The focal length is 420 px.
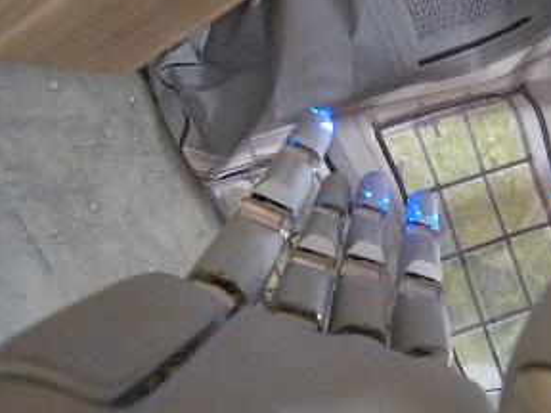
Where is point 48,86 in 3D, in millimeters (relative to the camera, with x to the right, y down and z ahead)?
(-199, -101, 485)

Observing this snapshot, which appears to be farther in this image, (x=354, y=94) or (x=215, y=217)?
(x=215, y=217)

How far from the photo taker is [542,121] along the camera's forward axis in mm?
393

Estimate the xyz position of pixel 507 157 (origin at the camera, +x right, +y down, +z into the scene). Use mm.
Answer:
(248, -51, 416)

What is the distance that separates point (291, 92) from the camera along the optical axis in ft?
1.58

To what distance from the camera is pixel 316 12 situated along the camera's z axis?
1.612 feet

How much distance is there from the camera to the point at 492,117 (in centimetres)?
40.7

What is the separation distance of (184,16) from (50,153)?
176mm

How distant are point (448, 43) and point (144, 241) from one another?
37.8cm

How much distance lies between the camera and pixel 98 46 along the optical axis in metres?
0.48

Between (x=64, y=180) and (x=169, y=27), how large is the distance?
177 millimetres

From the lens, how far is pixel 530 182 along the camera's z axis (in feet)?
1.34

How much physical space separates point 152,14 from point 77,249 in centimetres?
21.2

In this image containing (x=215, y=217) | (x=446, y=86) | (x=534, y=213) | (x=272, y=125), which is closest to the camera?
(x=534, y=213)

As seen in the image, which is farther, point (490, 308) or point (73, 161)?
point (73, 161)

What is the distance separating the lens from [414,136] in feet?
1.43

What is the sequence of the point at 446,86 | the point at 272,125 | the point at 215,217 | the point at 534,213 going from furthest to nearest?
the point at 215,217
the point at 272,125
the point at 446,86
the point at 534,213

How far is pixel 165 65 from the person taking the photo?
55.7 centimetres

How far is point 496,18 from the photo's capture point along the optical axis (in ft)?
1.40

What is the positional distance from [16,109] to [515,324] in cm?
49.1

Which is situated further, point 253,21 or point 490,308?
point 253,21

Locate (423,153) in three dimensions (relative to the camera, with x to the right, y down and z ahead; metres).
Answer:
(0.160, -0.054, 0.441)
